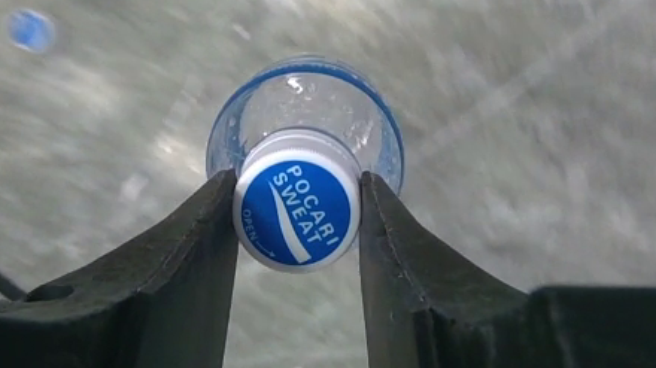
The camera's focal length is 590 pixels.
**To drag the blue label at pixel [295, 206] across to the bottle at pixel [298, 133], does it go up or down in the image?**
up

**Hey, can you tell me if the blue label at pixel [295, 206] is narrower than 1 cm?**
no

